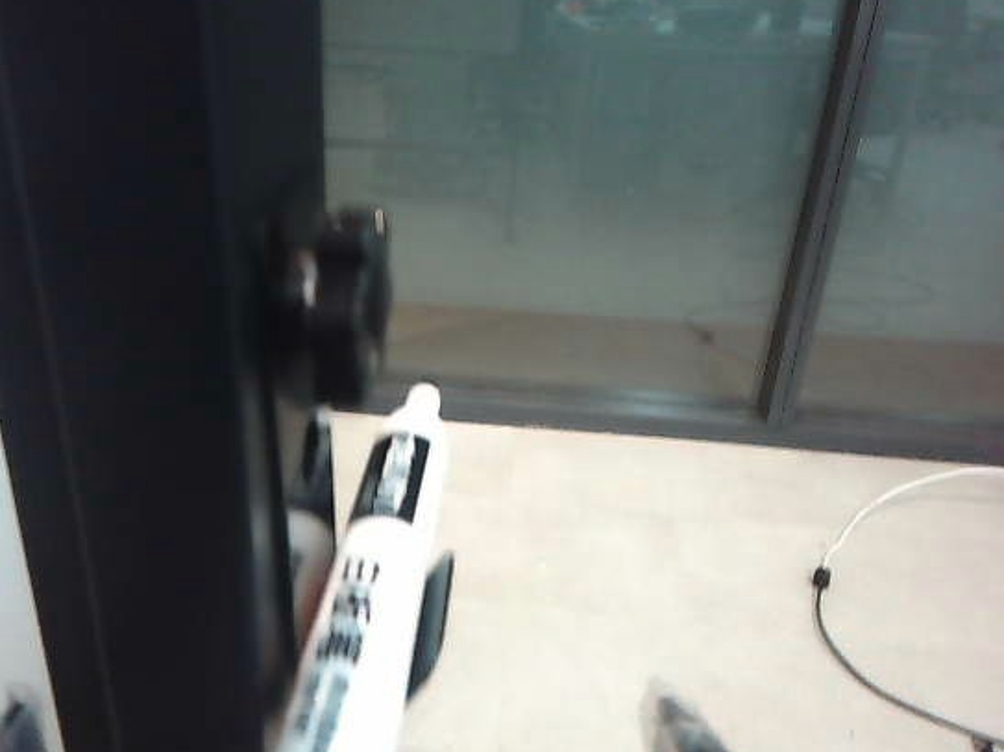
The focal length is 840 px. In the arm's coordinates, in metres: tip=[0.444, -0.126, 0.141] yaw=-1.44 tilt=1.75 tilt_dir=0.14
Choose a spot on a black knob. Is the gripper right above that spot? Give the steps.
Black knob: pixel (335, 300)
Going straight down, the gripper lands at: (343, 736)
Error right in the image: about -0.003 m
Error up in the image: about 0.010 m
Image right, in the arm's axes = (cos(yaw), sin(yaw)) = (cos(-1.44), sin(-1.44)) = (0.130, -0.991)
Image up, in the arm's axes = (-sin(yaw), cos(yaw)) = (0.991, 0.130)
Move = error right * image right + error up * image up = -0.003 * (0.130, -0.991) + 0.010 * (0.991, 0.130) = (0.010, 0.004) m
Target = tip + move = (0.444, -0.126) + (0.010, 0.004) = (0.454, -0.122) m
Length of the move = sqrt(0.010^2 + 0.004^2) = 0.011 m
Lined up (within 0.02 m)? 0.011 < 0.02, so yes
